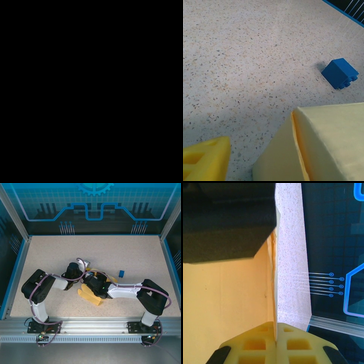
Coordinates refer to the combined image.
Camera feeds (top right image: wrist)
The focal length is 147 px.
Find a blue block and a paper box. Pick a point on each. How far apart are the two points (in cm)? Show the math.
Blue block: at (339, 73), depth ~ 23.2 cm
Paper box: at (336, 143), depth ~ 5.3 cm
Gap in the image plane ~ 10.7 cm
Depth gap = 23.2 - 5.3 = 17.9 cm
Total distance = sqrt(gap in the image plane**2 + depth gap**2) = sqrt(10.7**2 + 17.9**2) = 20.9 cm
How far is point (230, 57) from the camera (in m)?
0.22
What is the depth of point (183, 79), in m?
0.17
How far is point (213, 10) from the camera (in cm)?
28.3
